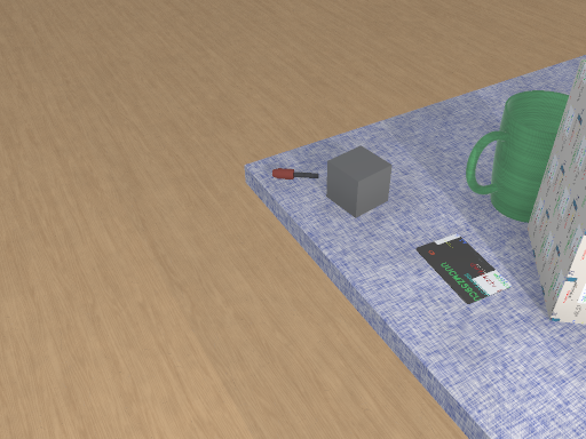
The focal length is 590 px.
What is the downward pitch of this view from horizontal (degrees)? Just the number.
40
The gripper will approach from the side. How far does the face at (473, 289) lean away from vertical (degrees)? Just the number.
90
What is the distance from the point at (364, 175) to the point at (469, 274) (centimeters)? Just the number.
14.8
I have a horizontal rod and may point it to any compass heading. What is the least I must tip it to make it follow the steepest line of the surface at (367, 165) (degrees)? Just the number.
0
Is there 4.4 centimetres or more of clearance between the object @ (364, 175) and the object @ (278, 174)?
Nope.
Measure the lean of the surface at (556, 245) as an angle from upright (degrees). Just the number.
0
